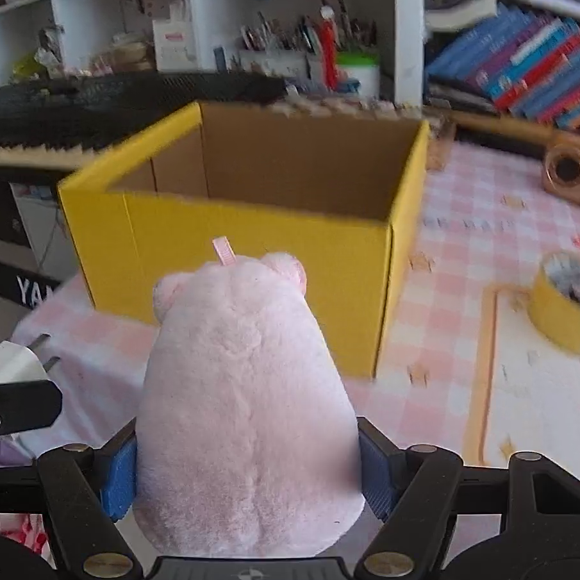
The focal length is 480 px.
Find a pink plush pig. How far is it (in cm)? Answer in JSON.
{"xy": [249, 466], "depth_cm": 10.7}
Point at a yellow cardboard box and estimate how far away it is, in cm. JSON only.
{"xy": [331, 191], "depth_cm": 46.3}
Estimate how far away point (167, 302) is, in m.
0.14
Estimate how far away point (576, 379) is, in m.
0.29
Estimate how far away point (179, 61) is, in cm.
89.6
